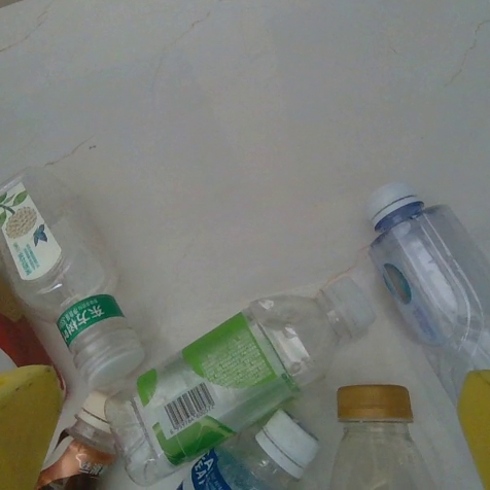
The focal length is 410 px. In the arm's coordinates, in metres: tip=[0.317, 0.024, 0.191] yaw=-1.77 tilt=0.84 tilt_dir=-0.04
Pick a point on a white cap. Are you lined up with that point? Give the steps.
White cap: pixel (286, 443)
Going straight down, the gripper lands at: (301, 392)
Gap right in the image ≈ -0.008 m
Gap up in the image ≈ -0.025 m
Image right, in the arm's axes = (cos(yaw), sin(yaw)) = (cos(-1.77), sin(-1.77)) = (-0.198, -0.980)
Image up, in the arm's axes = (-sin(yaw), cos(yaw)) = (0.980, -0.198)
Move = gap right * image right + gap up * image up = -0.008 * (-0.198, -0.980) + (-0.025) * (0.980, -0.198) = (-0.023, 0.013) m
Target = tip + move = (0.317, 0.024) + (-0.023, 0.013) = (0.294, 0.037) m
Distance to move = sqrt((-0.023)^2 + 0.013^2) = 0.026 m
Lined up (within 0.02 m)? 0.026 >= 0.02, so no
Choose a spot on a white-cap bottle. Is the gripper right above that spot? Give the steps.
White-cap bottle: pixel (266, 461)
Going straight down, the gripper lands at: (301, 392)
Gap right in the image ≈ -0.020 m
Gap up in the image ≈ -0.034 m
Image right, in the arm's axes = (cos(yaw), sin(yaw)) = (cos(-1.77), sin(-1.77)) = (-0.198, -0.980)
Image up, in the arm's axes = (-sin(yaw), cos(yaw)) = (0.980, -0.198)
Move = gap right * image right + gap up * image up = -0.020 * (-0.198, -0.980) + (-0.034) * (0.980, -0.198) = (-0.029, 0.026) m
Target = tip + move = (0.317, 0.024) + (-0.029, 0.026) = (0.288, 0.050) m
Distance to move = sqrt((-0.029)^2 + 0.026^2) = 0.039 m
Lined up (within 0.02 m)? 0.039 >= 0.02, so no
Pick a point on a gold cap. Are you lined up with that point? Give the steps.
Gold cap: pixel (382, 403)
Going straight down, the gripper lands at: (301, 392)
Gap right in the image ≈ 0.042 m
Gap up in the image ≈ -0.005 m
Image right, in the arm's axes = (cos(yaw), sin(yaw)) = (cos(-1.77), sin(-1.77)) = (-0.198, -0.980)
Image up, in the arm's axes = (-sin(yaw), cos(yaw)) = (0.980, -0.198)
Move = gap right * image right + gap up * image up = 0.042 * (-0.198, -0.980) + (-0.005) * (0.980, -0.198) = (-0.013, -0.040) m
Target = tip + move = (0.317, 0.024) + (-0.013, -0.040) = (0.304, -0.016) m
Distance to move = sqrt((-0.013)^2 + (-0.040)^2) = 0.042 m
Lined up (within 0.02 m)? 0.042 >= 0.02, so no
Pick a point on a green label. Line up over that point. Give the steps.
Green label: pixel (96, 309)
Going straight down, the gripper lands at: (301, 392)
Gap right in the image ≈ -0.129 m
Gap up in the image ≈ 0.049 m
Image right, in the arm's axes = (cos(yaw), sin(yaw)) = (cos(-1.77), sin(-1.77)) = (-0.198, -0.980)
Image up, in the arm's axes = (-sin(yaw), cos(yaw)) = (0.980, -0.198)
Move = gap right * image right + gap up * image up = -0.129 * (-0.198, -0.980) + 0.049 * (0.980, -0.198) = (0.074, 0.117) m
Target = tip + move = (0.317, 0.024) + (0.074, 0.117) = (0.391, 0.141) m
Distance to move = sqrt(0.074^2 + 0.117^2) = 0.138 m
Lined up to begin with (within 0.02 m)? 0.138 >= 0.02, so no
